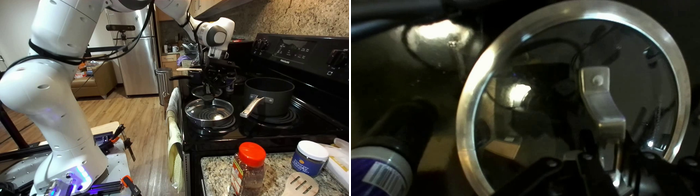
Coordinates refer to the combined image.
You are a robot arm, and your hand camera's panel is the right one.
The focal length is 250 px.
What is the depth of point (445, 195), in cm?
20.0
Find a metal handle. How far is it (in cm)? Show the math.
Pixel: (600, 105)
Opposite edges: (591, 66), (621, 167)
Size in the image = √((621 − 591)² + (167 − 66)²) = 105 px
True size ≈ 6.6 cm
Depth = focal length × true size ÷ size in the image = 250 × 6.6 ÷ 105 = 15.7 cm
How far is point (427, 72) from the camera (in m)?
0.16
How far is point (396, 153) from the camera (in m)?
0.17
